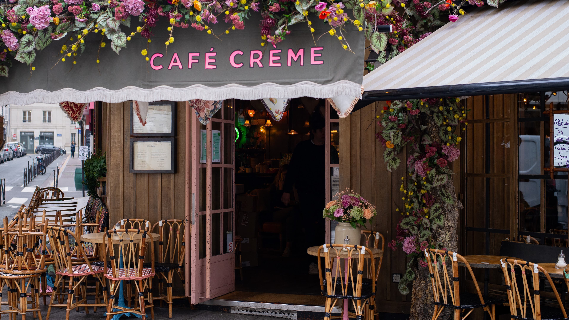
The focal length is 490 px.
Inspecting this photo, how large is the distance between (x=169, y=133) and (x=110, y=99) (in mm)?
1854

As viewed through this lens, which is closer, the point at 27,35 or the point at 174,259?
the point at 27,35

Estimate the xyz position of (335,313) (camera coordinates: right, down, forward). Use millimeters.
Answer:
(499, 1489, 4719)

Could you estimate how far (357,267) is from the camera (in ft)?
13.4

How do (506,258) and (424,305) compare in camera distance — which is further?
(424,305)

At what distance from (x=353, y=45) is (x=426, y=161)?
150 centimetres

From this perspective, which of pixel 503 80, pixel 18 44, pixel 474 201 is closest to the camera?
pixel 503 80

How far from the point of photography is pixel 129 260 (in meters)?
4.48

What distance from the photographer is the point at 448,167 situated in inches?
167

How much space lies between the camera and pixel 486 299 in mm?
3797

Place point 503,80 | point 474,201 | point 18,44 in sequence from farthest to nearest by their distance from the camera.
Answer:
point 474,201 > point 18,44 > point 503,80

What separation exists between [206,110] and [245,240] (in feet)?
8.05

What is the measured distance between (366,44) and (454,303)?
2.60 metres

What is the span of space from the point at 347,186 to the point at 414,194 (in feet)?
2.33

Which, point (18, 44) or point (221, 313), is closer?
point (18, 44)

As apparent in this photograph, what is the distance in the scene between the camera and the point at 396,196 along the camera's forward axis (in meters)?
4.73

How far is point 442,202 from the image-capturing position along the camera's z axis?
420 cm

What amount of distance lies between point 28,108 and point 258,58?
6338 centimetres

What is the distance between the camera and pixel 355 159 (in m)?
4.83

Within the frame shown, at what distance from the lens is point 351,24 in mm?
3182

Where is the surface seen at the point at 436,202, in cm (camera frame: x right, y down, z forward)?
(131, 36, 421)

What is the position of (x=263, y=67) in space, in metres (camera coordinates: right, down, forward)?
(-0.14, -0.63, 3.32)

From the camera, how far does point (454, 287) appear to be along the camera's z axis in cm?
360
